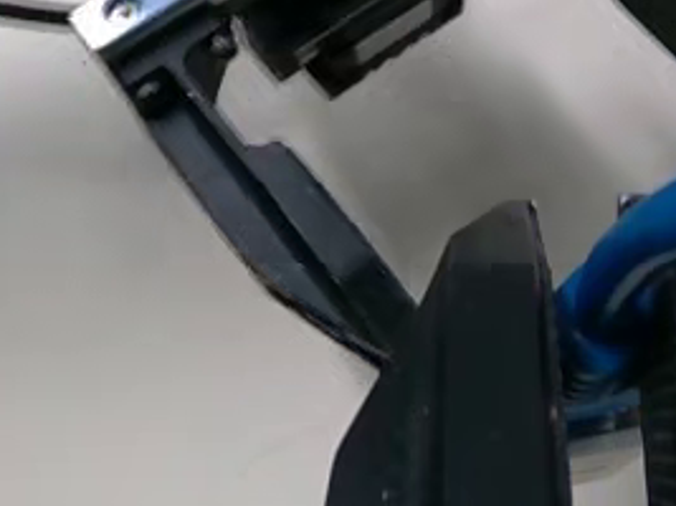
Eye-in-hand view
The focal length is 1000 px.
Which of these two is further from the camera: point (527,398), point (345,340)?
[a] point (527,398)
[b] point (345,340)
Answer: b
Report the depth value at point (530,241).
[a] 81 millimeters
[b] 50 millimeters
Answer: a
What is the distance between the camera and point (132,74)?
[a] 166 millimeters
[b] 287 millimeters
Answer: a
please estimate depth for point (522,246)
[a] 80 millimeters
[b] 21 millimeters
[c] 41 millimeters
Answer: a
